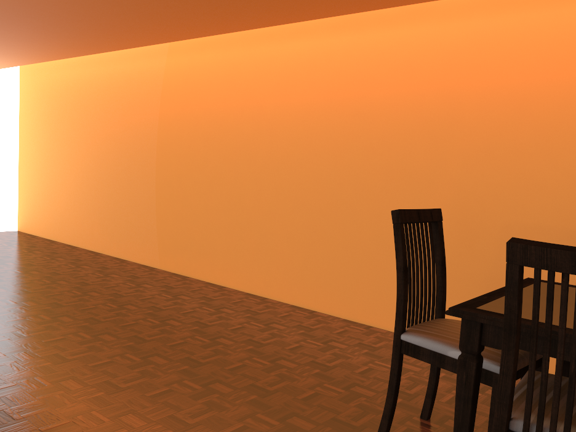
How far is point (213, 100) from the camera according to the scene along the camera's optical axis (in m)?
4.09

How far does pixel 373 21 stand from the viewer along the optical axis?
320 centimetres

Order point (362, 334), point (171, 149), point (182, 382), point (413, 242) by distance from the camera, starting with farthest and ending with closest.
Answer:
point (171, 149)
point (362, 334)
point (182, 382)
point (413, 242)

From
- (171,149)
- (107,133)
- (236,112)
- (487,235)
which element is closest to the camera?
(487,235)

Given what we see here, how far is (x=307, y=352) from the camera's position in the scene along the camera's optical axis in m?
2.72

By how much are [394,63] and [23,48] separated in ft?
9.75

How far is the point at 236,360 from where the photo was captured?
8.39 feet

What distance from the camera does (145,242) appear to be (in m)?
4.69

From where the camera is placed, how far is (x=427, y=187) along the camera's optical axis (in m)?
3.01

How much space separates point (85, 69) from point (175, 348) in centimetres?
355

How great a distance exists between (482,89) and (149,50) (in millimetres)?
2887

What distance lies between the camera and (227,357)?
8.50 feet

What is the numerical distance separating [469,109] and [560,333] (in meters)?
1.97

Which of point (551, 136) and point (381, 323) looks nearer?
point (551, 136)

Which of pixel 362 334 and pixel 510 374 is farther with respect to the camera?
pixel 362 334

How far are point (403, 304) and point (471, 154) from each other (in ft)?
4.42

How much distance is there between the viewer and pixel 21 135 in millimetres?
6111

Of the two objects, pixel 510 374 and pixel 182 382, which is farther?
pixel 182 382

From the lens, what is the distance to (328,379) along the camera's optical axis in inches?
94.3

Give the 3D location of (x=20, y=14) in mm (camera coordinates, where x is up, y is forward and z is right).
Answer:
(1187, 3221, -1579)

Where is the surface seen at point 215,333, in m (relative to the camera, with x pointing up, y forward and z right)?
(-0.63, 2.95, -0.39)

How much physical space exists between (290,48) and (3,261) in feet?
9.63

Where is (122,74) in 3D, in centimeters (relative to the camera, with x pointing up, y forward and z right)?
(125, 484, -147)
